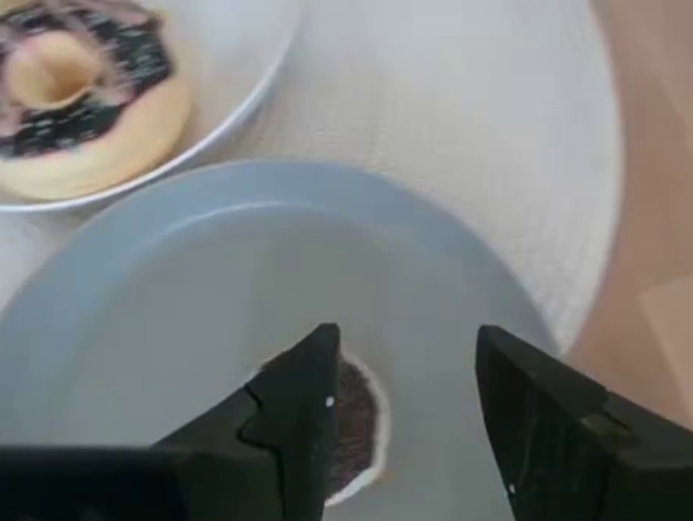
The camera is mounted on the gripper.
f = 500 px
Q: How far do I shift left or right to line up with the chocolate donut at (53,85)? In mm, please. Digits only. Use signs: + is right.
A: -120
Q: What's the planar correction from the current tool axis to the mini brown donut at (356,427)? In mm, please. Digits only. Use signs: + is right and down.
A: (-12, 46)
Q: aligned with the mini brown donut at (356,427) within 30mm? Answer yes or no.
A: No.
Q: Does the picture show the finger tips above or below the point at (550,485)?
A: Above.
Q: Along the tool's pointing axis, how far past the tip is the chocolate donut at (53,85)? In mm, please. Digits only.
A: 91
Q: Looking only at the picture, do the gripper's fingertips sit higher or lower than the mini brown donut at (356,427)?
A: Higher.
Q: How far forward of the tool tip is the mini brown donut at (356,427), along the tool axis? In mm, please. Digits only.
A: 36
